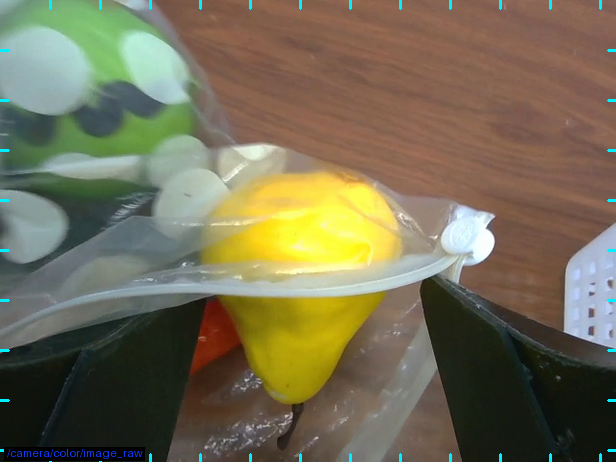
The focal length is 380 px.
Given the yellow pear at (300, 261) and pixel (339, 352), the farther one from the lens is pixel (339, 352).
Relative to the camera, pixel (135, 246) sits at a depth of 126 millimeters.
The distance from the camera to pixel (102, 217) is 130 millimeters.
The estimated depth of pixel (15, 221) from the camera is 116 millimeters.
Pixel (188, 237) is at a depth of 126 millimeters.
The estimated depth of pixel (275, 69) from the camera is 227 millimeters.
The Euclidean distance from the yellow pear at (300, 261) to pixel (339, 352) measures 43 millimeters.
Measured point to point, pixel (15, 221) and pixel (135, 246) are 36 millimeters apart.
